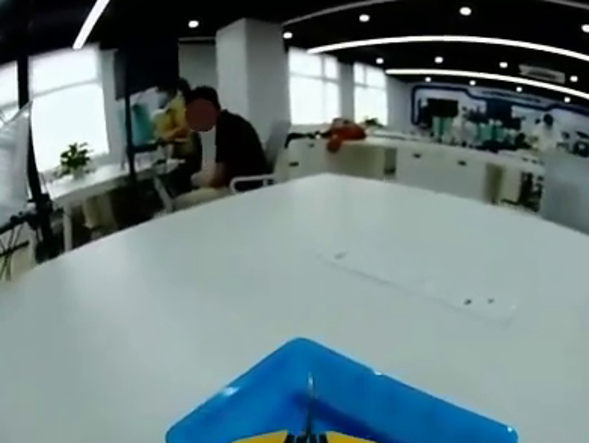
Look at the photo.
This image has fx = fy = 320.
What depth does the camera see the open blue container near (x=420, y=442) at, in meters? 0.156 m
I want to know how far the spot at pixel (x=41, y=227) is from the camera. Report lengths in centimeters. 66.9 cm
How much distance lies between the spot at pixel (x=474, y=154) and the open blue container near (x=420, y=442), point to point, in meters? 2.635 m
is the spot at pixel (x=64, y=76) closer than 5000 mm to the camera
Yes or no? yes
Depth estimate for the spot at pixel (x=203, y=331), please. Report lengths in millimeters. 309 mm
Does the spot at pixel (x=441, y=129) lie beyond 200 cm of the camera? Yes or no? yes
